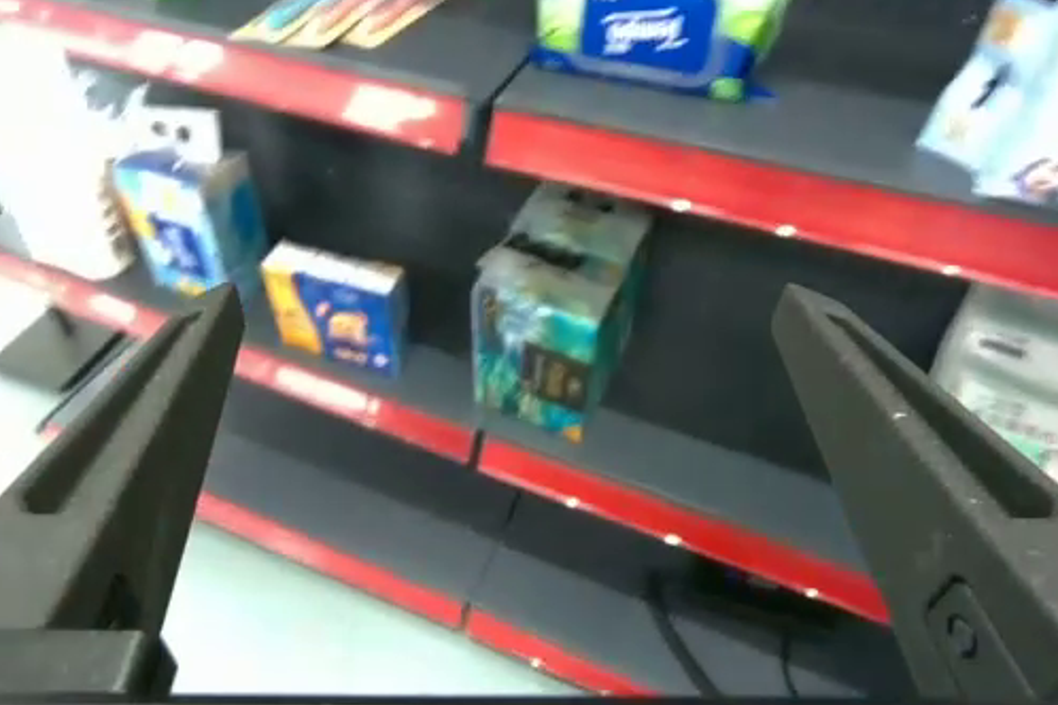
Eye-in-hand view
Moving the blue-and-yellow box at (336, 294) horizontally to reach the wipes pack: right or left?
Right.
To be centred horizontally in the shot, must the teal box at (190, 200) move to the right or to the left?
Right.
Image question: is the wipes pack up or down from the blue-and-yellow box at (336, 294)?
Up.
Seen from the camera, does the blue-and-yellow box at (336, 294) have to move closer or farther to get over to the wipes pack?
Closer.
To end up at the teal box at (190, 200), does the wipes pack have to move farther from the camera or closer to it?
Farther.
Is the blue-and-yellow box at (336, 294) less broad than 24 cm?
Yes.
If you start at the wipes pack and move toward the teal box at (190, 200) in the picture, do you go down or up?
Down.
